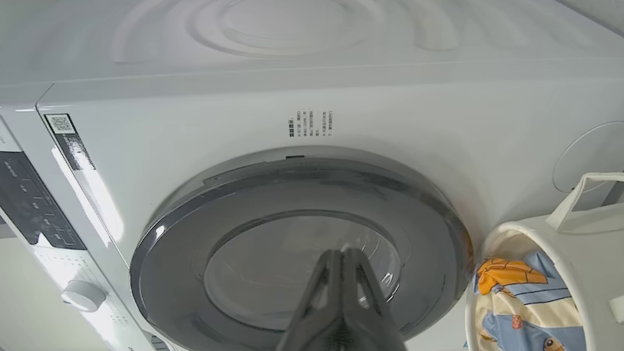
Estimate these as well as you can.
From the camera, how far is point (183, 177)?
Approximately 45.2 centimeters
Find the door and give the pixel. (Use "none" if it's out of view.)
(177, 252)
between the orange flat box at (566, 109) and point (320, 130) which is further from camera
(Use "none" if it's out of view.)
none
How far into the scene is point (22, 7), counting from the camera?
Approximately 114.6 centimeters
